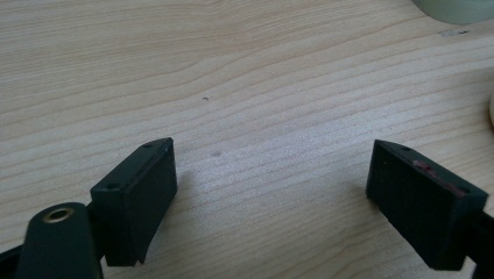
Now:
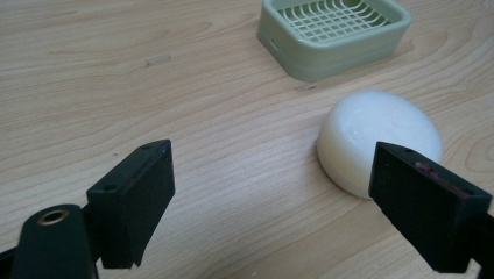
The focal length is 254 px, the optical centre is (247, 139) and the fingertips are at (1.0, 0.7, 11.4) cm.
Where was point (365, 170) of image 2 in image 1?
out of view
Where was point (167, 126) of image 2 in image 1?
[269, 68]
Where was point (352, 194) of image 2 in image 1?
out of view
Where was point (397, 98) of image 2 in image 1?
out of view
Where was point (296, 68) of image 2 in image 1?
[439, 5]
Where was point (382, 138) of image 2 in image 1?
out of view
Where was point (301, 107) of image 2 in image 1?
[451, 57]
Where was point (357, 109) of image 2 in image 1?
out of view
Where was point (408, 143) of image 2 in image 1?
out of view
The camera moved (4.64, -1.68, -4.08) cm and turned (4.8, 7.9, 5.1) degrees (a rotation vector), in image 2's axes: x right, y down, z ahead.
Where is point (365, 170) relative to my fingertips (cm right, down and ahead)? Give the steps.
Same point in image 1: out of view, so can't triangulate
Estimated depth ≈ 13.5 cm
Right of the camera = (x − centre x) × depth ÷ focal length = (365 − 247) × 13.5 ÷ 254 = 6.3 cm
Down from the camera = (y − centre y) × depth ÷ focal length = (170 − 139) × 13.5 ÷ 254 = 1.6 cm
Offset = (right, down, depth) − fingertips = (6.3, 1.6, 13.5) − (1.0, 0.7, 11.4) = (5.3, 0.9, 2.1) cm
Between the fingers? no
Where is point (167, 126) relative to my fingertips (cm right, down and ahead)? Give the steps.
Same point in image 1: (269, 68)
Lens distortion: small
Without the rotation = (269, 68) rotated by (-4.8, -7.9, -5.1) degrees = (229, 90)
Disparity in x = 229 − 167 = 62 px
Pixels from centre = 229 − 247 = -18 px
Depth = (focal length × move right − pixels from centre × move ahead) ÷ disparity = (254 × 4.64 − (-18) × (-4.08)) ÷ 62 = (1178.56 − 73.44) ÷ 62 = 1105.12 ÷ 62 = 17.8 cm
Right of the camera = (x − centre x) × depth ÷ focal length = (167 − 247) × 17.8 ÷ 254 = -5.6 cm
Down from the camera = (y − centre y) × depth ÷ focal length = (126 − 139) × 17.8 ÷ 254 = -0.9 cm
Offset = (right, down, depth) − fingertips = (-5.6, -0.9, 17.8) − (1.0, 0.7, 11.4) = (-6.6, -1.6, 6.4) cm
Between the fingers? no
